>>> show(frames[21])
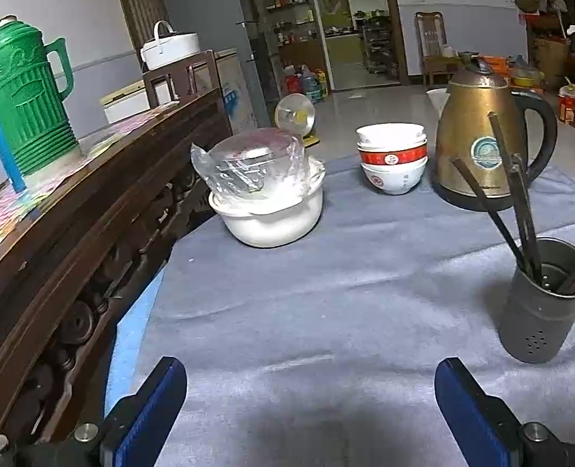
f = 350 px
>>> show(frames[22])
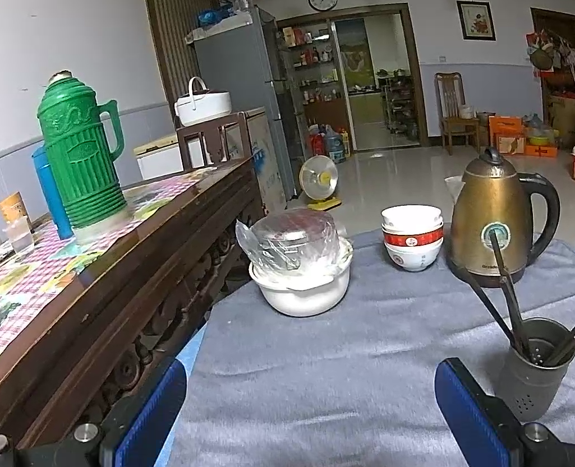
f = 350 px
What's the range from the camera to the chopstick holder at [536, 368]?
25.9 cm
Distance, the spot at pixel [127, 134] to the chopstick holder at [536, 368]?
224.7 cm
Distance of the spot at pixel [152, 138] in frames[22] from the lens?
223.3 cm
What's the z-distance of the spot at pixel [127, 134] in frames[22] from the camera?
195.6 cm
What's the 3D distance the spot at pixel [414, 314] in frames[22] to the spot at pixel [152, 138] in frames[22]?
221.1 cm
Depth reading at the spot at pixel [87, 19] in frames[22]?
151.5 cm
